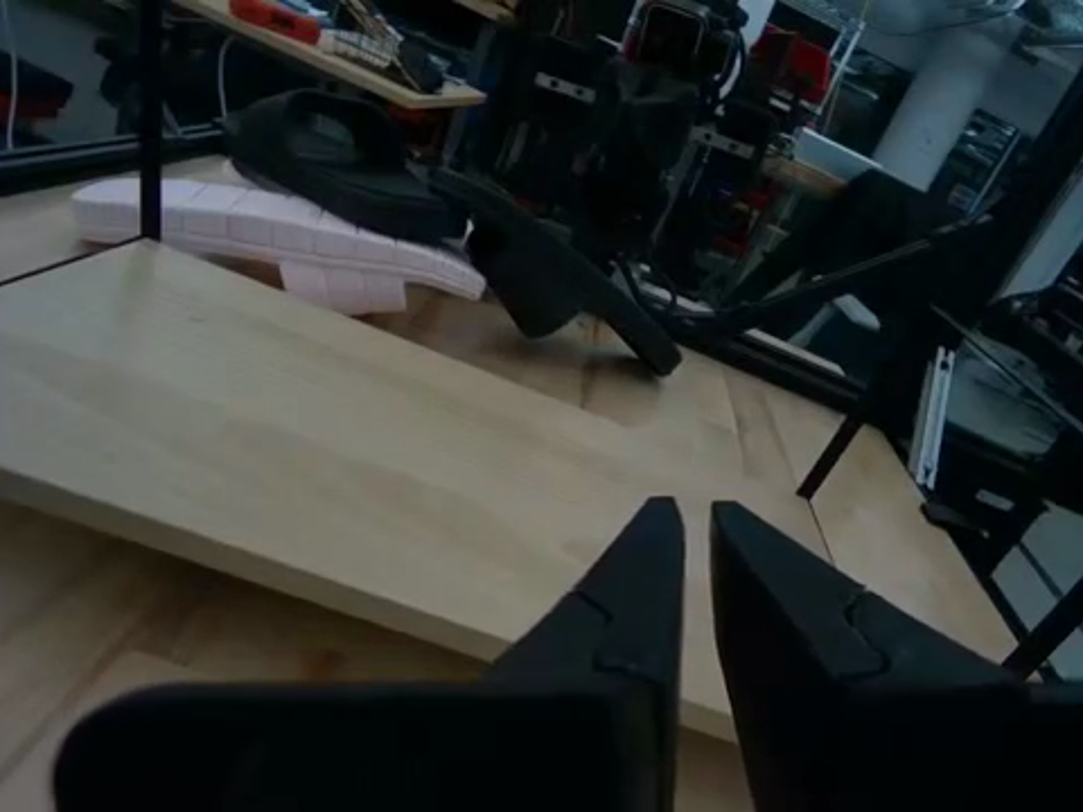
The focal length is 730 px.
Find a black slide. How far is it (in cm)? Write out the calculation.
Position in the image: (549, 283)
Edge pixels: (514, 319), (573, 248)
Span in the image = √((573 − 514)² + (319 − 248)²) = 92 px
Actual span ≈ 7.1 cm
Depth = focal length × actual span ÷ span in the image = 730 × 7.1 ÷ 92 = 56.3 cm
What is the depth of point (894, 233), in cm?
214.5
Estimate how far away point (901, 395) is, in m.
0.775
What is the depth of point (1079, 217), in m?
4.233
